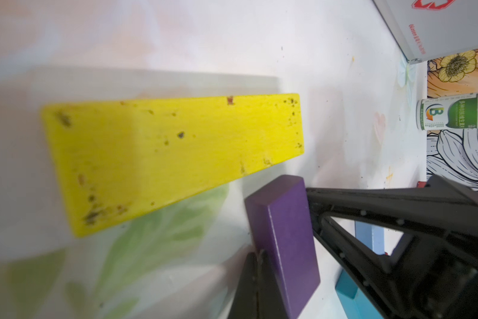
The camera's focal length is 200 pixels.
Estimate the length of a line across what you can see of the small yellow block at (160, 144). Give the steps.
Physical size ≈ 8.6 cm
Opposite edges: (57, 173), (300, 107)
Size in pixels = √((300 − 57)² + (173 − 107)²) = 252 px
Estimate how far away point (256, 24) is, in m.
0.098
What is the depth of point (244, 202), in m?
0.096
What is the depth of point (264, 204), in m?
0.089
